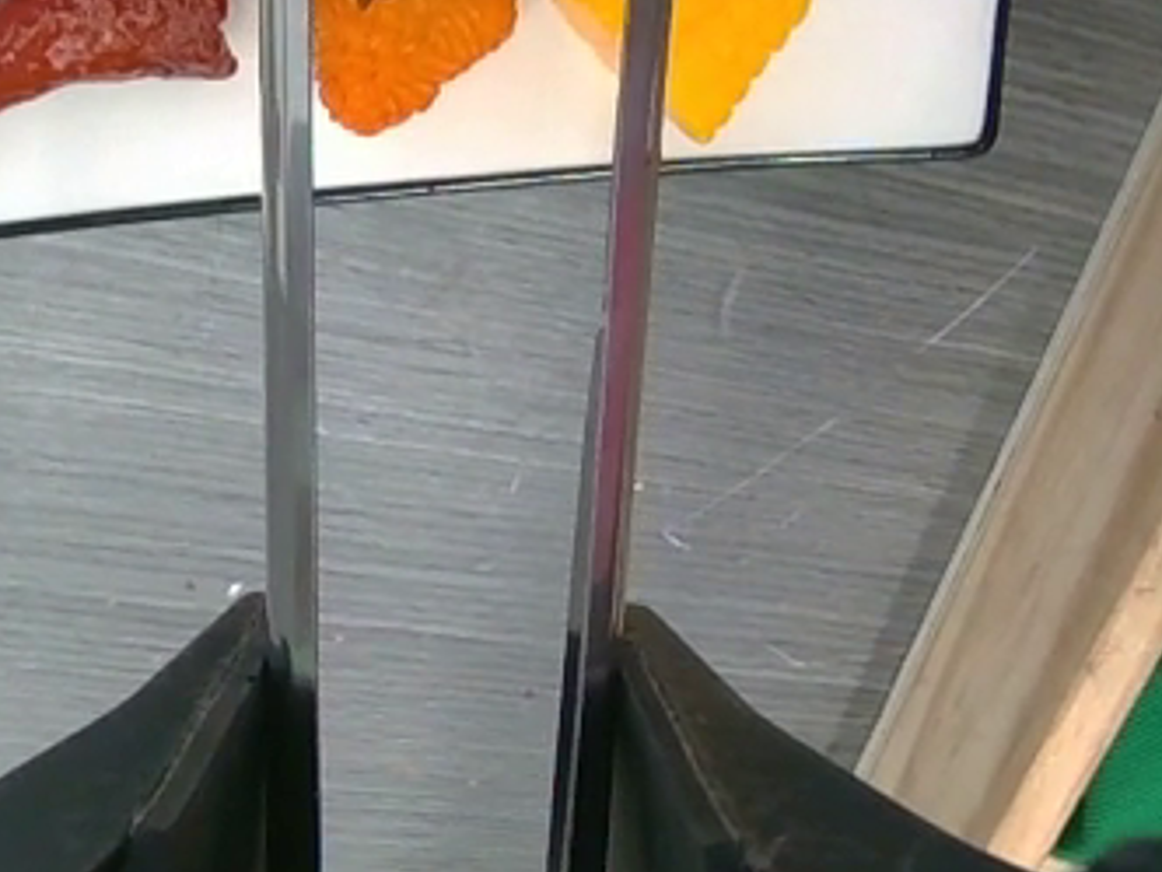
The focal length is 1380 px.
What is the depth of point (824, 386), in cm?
29.0
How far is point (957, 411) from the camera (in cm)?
29.9
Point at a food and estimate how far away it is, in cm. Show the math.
Pixel: (418, 15)
Endpoints: (316, 17), (512, 17)
Apparent size = 512 − 316 = 196 px
Actual size ≈ 3.0 cm
Distance = focal length × actual size / apparent size = 1380 × 3.0 / 196 = 21.1 cm
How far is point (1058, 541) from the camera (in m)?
0.28
